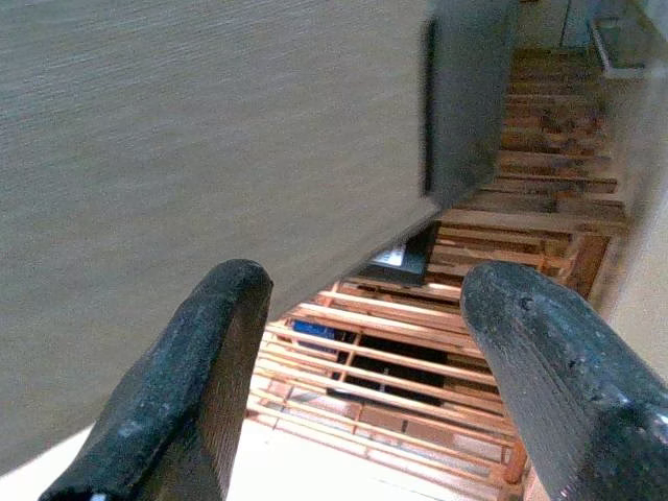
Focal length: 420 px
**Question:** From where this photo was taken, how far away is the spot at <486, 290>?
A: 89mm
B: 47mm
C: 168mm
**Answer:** A

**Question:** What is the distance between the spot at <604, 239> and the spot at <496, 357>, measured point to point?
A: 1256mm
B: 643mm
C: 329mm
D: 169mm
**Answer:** C

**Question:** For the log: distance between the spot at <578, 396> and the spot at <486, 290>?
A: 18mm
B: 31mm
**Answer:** B

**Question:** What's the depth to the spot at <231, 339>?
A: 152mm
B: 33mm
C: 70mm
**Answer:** C

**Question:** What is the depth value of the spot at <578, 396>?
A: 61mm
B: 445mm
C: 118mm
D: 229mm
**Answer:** A

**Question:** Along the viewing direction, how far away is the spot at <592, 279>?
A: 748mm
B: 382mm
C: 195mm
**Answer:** B

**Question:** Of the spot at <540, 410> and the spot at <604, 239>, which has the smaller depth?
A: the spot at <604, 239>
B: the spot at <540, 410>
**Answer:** B

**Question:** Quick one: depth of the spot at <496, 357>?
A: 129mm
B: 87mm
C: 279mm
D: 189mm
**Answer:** B

